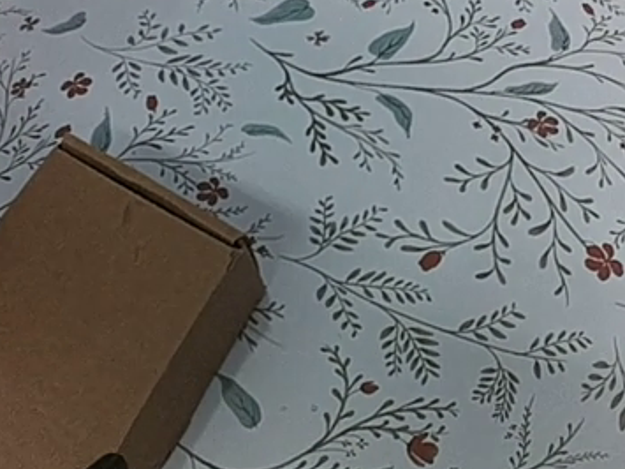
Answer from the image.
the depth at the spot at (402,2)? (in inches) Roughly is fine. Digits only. 12
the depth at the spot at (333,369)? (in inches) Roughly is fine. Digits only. 9
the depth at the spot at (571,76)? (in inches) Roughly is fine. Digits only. 11
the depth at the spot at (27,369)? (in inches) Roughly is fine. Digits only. 7
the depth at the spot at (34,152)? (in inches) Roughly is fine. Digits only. 11
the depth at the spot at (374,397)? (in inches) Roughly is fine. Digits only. 9
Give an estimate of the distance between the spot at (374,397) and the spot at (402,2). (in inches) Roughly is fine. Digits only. 8
